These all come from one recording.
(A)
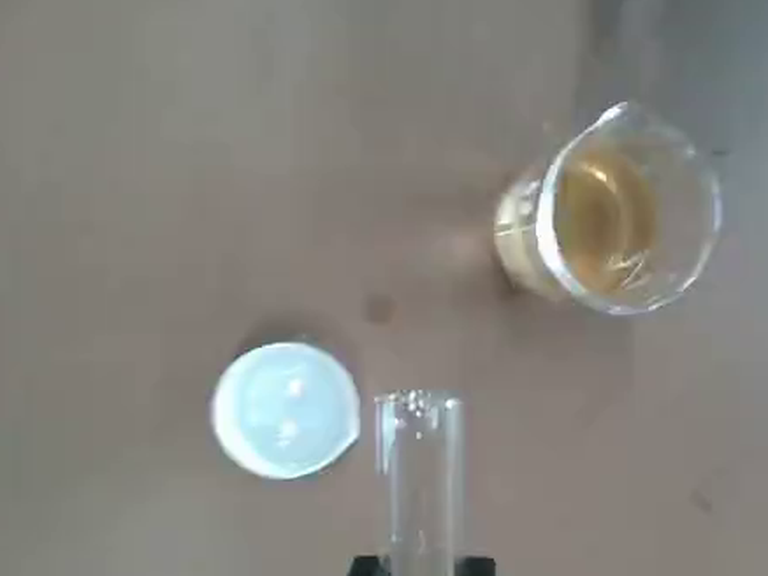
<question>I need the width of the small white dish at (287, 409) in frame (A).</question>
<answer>Close to 7.0 centimetres.</answer>
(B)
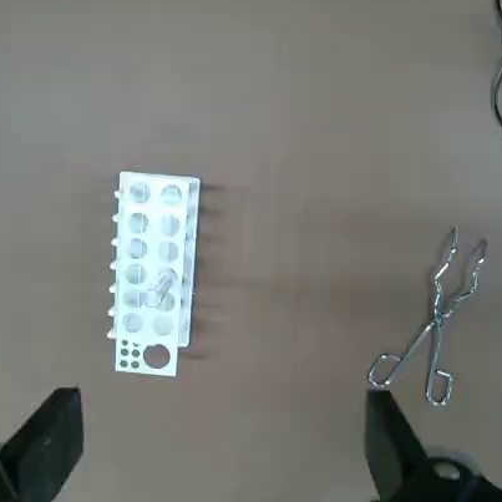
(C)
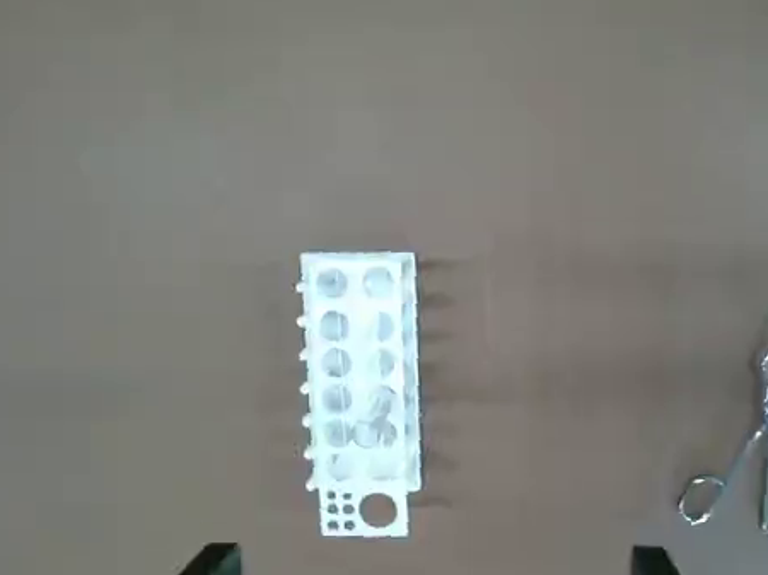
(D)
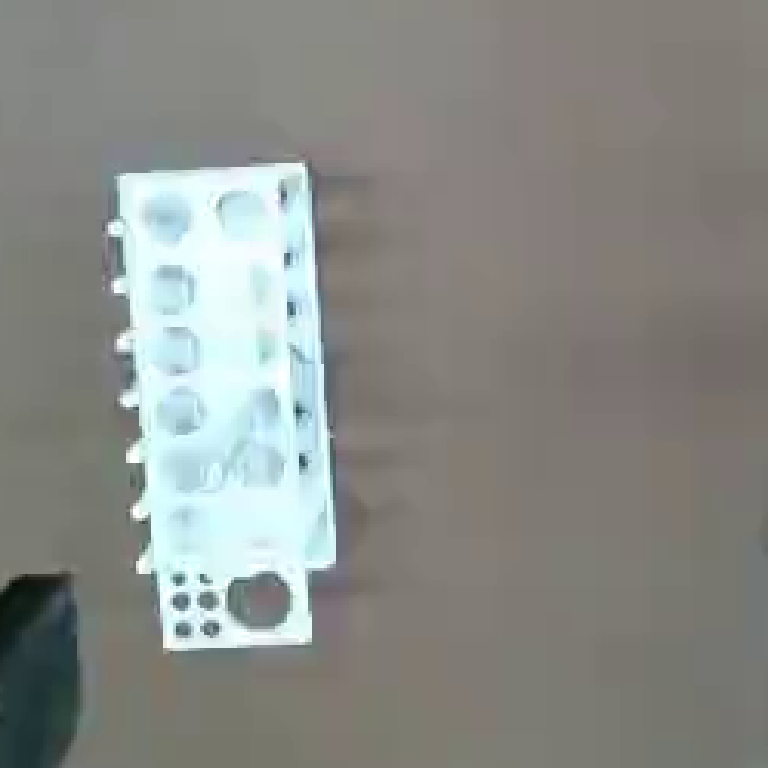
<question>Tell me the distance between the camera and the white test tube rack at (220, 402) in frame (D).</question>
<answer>That's 54.9 centimetres.</answer>
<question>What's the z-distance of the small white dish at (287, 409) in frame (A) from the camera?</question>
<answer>Roughly 33.3 centimetres.</answer>
